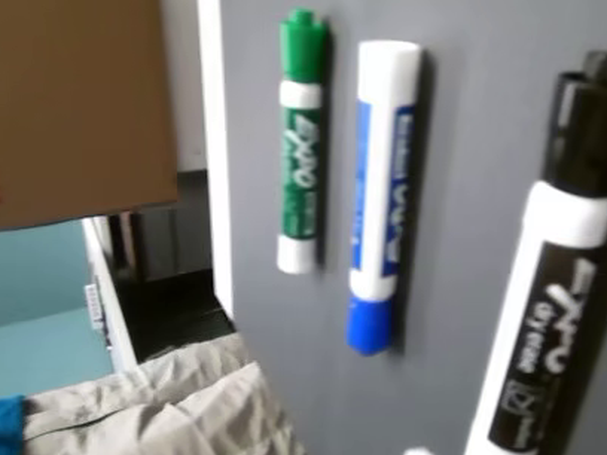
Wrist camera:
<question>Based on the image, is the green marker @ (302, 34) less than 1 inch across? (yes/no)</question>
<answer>yes</answer>
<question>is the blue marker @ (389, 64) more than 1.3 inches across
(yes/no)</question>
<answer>no</answer>
